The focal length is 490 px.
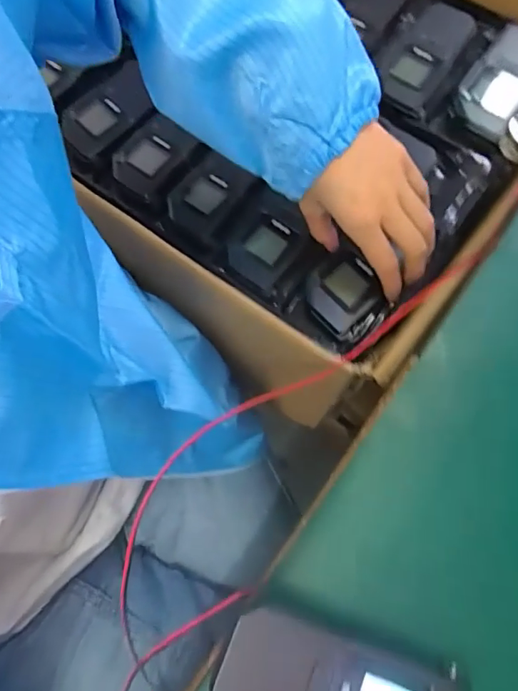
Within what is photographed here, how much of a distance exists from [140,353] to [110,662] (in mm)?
258

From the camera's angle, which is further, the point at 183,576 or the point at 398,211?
the point at 183,576

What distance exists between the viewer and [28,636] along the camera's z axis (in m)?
0.398

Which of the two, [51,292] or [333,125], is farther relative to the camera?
[333,125]

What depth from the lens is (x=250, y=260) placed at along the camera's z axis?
0.407 m

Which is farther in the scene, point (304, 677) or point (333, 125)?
point (333, 125)

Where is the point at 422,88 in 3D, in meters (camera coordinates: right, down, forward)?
(0.148, -0.232, 0.440)

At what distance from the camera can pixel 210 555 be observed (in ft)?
1.464

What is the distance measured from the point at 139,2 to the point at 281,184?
0.469ft

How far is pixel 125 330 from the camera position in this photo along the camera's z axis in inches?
13.68

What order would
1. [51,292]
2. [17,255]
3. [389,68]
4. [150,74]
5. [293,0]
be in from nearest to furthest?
1. [17,255]
2. [51,292]
3. [293,0]
4. [150,74]
5. [389,68]

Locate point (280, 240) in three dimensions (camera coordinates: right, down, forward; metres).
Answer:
(0.019, -0.090, 0.416)

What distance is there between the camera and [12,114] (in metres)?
0.201

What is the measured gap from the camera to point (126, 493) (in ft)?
1.297

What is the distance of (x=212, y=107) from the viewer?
0.320 meters

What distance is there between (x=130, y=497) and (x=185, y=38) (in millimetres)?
330

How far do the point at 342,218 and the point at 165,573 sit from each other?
0.342m

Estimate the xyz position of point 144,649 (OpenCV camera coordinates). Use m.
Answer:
(-0.092, 0.243, 0.389)

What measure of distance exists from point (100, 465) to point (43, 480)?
0.047m

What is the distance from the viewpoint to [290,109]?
309mm

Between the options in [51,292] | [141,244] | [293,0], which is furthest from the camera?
[141,244]

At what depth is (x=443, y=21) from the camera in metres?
0.449

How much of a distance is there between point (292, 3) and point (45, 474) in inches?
11.90
